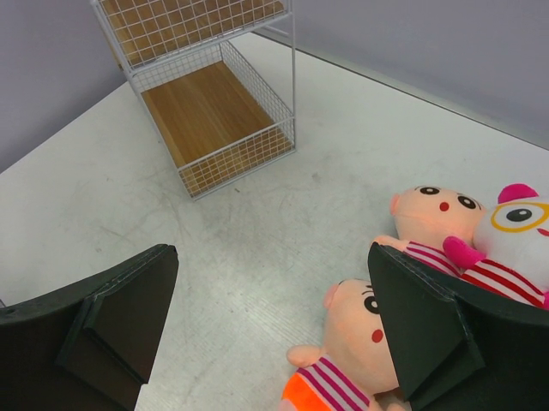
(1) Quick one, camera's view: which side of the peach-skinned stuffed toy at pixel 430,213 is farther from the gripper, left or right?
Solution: right
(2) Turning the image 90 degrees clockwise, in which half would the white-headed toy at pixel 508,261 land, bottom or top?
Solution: bottom
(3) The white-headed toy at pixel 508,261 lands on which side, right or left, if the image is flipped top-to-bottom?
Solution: right
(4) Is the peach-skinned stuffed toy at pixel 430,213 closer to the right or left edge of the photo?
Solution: right
